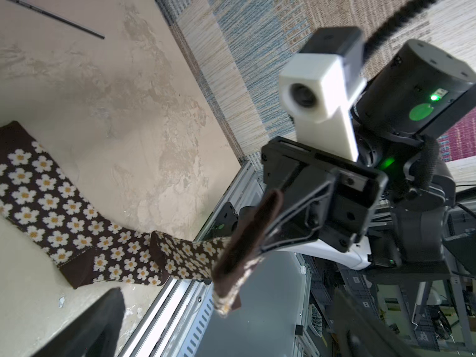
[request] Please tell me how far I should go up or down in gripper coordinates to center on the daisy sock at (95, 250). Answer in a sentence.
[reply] The gripper should go 12.9 cm down.
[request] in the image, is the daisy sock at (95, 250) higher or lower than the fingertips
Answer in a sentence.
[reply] The daisy sock at (95, 250) is higher in the image.
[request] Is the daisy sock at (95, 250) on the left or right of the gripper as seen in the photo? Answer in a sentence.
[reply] It's left for the daisy sock at (95, 250).
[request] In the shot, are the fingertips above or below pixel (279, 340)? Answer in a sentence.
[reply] The fingertips appear above pixel (279, 340) in the shot.
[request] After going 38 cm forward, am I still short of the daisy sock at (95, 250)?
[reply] no
